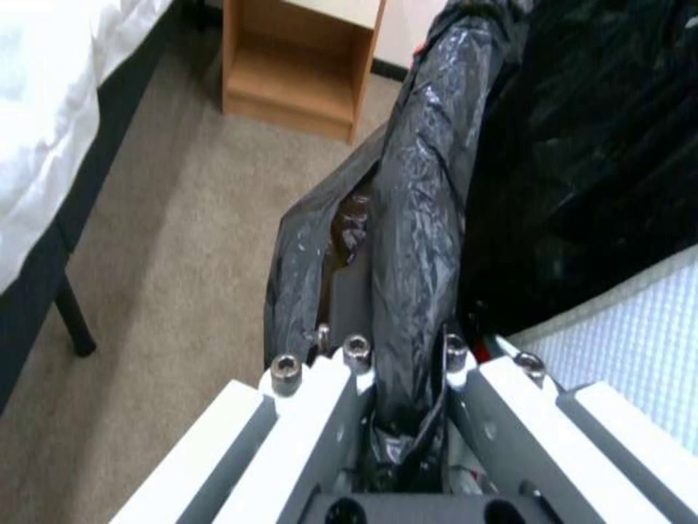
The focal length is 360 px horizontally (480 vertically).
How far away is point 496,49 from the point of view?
12.4 cm

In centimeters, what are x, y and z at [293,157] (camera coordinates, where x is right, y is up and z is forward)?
(-15.3, 21.1, 100.2)

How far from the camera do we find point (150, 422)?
1.899ft

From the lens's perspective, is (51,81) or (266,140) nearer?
(51,81)

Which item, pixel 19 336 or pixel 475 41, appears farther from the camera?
pixel 19 336

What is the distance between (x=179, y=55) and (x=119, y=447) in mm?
866

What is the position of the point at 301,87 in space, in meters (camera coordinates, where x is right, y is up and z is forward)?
(-0.140, 0.382, 1.068)

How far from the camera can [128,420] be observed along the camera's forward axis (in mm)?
571

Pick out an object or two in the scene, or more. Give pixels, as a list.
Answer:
- trash bin (422, 181)

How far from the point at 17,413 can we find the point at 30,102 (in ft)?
1.480

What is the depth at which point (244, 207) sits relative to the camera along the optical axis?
0.862 metres

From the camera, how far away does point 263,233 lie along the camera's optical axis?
838 mm

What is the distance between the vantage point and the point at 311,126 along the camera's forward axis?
1073 mm

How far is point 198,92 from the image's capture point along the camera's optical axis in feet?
3.334

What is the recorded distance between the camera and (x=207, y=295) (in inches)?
28.24

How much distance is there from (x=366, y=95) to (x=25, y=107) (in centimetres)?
111.9

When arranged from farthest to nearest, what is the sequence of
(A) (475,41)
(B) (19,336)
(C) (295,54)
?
(C) (295,54) > (B) (19,336) > (A) (475,41)

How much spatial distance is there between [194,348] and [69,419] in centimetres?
19.5
